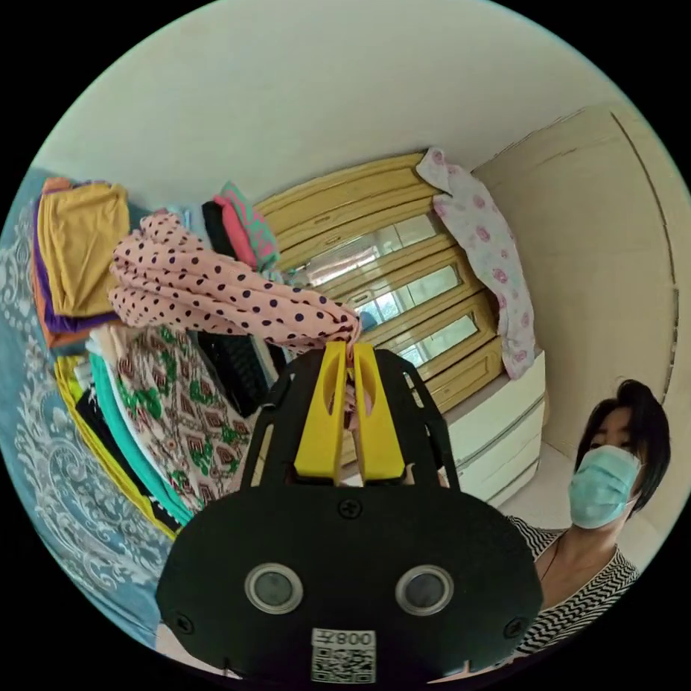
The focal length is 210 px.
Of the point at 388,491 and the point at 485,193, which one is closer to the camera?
the point at 388,491

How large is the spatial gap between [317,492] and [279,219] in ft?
4.64

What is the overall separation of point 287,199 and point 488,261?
4.889ft

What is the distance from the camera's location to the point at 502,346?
1.45 meters

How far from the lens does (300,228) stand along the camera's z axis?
1153mm

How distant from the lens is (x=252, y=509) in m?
0.04

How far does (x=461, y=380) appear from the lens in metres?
1.46

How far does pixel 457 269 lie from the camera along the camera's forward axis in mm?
1348

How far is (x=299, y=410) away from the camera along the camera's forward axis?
0.08 m

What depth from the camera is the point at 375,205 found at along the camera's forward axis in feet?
3.89

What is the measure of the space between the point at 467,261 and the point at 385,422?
5.515ft

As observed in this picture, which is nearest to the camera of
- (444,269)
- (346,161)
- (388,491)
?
(388,491)

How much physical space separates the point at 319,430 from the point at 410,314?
139.3cm

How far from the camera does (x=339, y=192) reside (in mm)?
1149

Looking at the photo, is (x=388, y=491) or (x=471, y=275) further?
(x=471, y=275)

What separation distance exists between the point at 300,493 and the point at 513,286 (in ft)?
6.47

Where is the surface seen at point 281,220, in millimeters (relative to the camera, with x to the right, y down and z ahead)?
(-395, -777, 1131)

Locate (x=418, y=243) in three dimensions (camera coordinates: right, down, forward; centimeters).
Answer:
(49.9, -69.8, 128.6)

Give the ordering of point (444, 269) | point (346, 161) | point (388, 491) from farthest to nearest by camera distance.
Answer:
point (444, 269) → point (346, 161) → point (388, 491)

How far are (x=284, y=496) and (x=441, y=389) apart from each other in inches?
63.56

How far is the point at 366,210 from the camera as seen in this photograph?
3.889 ft

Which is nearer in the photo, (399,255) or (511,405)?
(399,255)

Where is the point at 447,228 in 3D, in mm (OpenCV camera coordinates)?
(739, -856, 1288)
